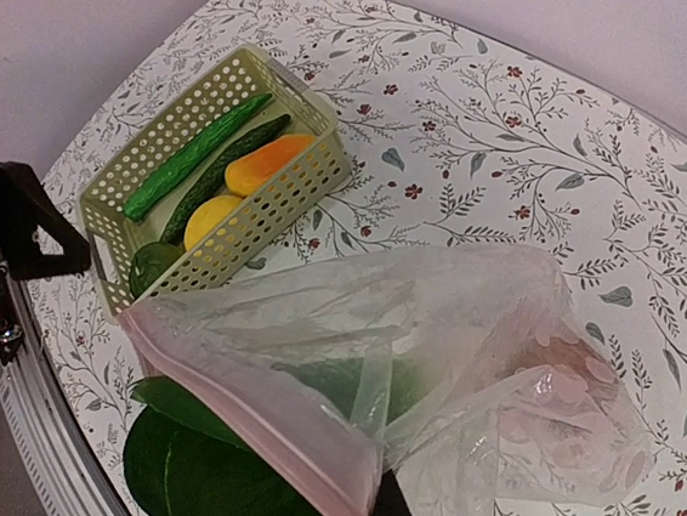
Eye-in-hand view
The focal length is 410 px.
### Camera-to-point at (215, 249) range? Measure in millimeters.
roughly 371 millimetres

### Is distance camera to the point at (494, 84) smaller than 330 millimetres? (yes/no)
no

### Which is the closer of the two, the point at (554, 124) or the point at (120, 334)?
the point at (554, 124)

